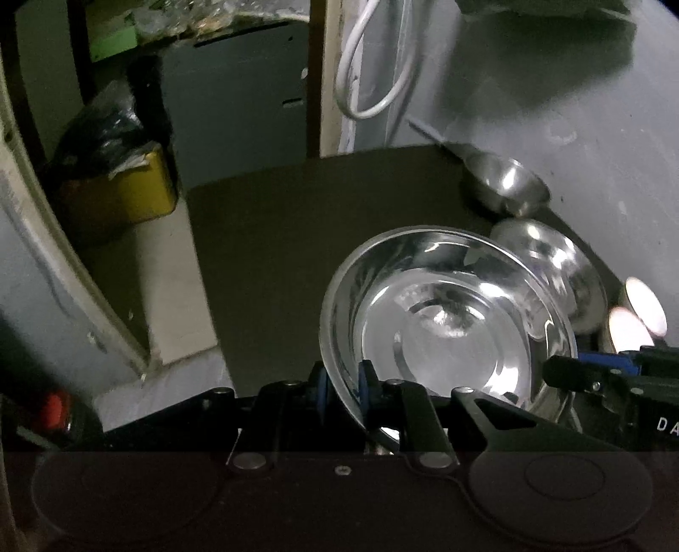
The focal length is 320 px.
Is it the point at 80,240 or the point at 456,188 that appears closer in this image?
the point at 456,188

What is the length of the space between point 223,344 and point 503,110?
1.689 feet

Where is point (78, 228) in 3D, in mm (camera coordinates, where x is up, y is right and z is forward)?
(300, -1284, 1118)

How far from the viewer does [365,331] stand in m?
0.180

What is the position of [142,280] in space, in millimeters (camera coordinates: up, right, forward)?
(42, -842, 1143)

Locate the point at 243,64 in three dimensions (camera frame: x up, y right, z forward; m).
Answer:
(0.650, -0.289, 0.714)

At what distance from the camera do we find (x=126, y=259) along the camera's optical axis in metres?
1.206

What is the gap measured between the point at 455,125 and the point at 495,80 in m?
0.135

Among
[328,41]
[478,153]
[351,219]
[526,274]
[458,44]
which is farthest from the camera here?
[328,41]

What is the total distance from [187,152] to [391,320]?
94.1 cm

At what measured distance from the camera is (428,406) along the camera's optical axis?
8.5 centimetres

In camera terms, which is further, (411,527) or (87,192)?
(87,192)

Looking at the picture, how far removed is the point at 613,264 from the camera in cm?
32.7

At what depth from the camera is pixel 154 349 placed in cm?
96.4

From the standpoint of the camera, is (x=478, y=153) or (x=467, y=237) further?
(x=478, y=153)

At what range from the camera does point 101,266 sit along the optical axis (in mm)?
1169

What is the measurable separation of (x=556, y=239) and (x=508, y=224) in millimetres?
72

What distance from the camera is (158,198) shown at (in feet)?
4.203

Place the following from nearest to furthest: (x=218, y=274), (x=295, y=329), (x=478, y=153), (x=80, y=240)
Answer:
(x=295, y=329) → (x=218, y=274) → (x=478, y=153) → (x=80, y=240)

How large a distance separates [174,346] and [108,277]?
0.545m

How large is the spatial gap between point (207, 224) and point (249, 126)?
0.740 m

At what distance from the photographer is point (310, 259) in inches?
11.43

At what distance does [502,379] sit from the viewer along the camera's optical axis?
0.578 feet
